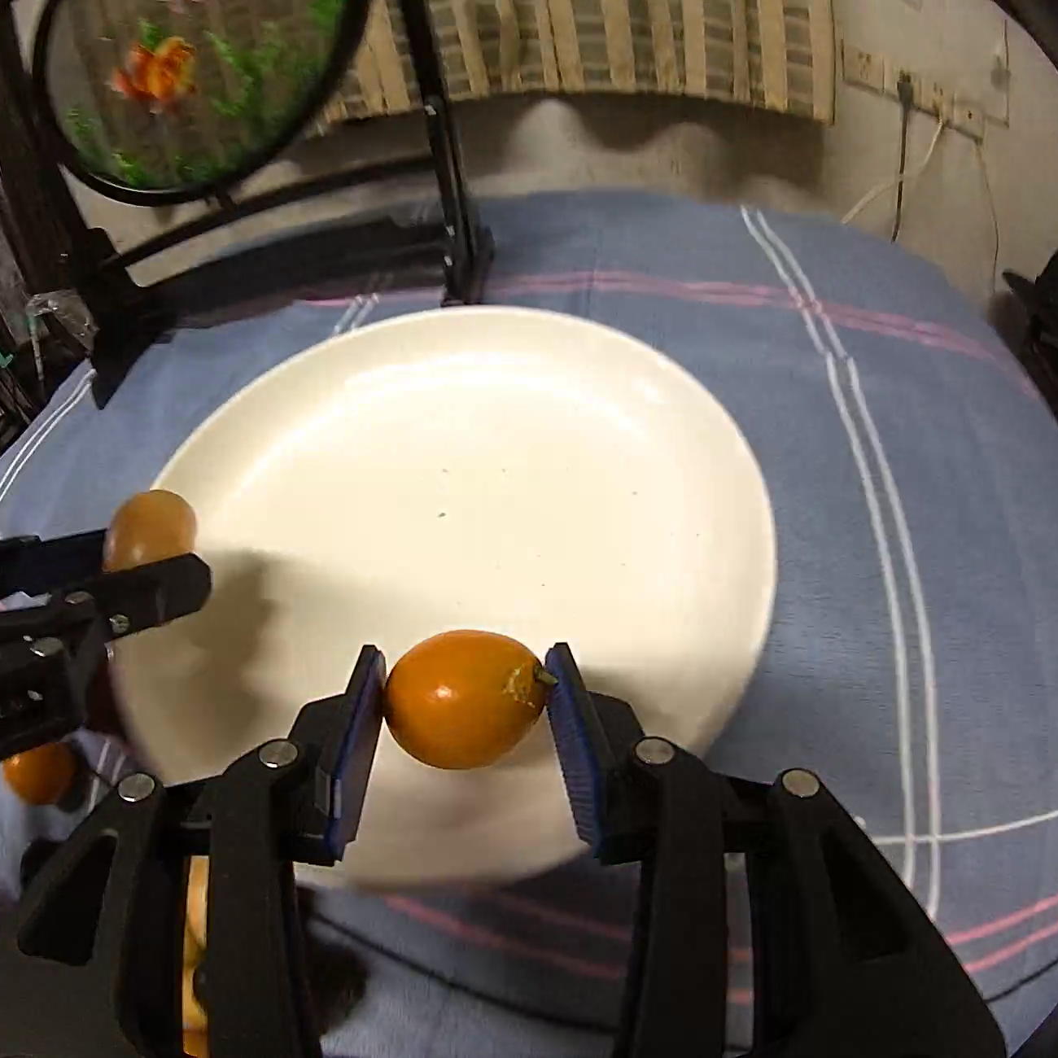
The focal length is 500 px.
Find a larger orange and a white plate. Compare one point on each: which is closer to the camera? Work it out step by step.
Larger orange: at (464, 696), depth ≈ 10.2 cm
White plate: at (526, 475), depth ≈ 20.4 cm
Depths: 10.2 < 20.4
Closer to the camera: larger orange
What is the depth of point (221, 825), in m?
0.057
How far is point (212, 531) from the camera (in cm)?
21.4
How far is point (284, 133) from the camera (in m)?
0.236
